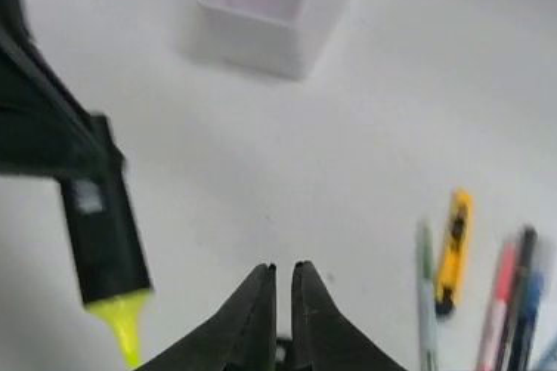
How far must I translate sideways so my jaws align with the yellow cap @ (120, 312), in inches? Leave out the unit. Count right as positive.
-2.5
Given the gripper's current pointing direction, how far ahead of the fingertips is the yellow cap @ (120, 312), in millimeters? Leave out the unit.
25
